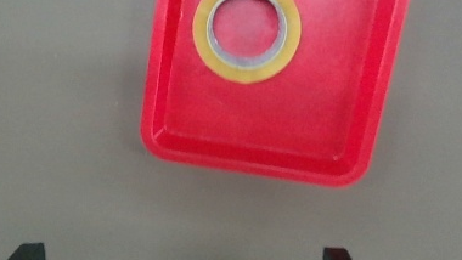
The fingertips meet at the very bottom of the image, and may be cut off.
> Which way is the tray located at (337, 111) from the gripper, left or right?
Right.
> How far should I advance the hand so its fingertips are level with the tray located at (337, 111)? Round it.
Something like 39 centimetres.
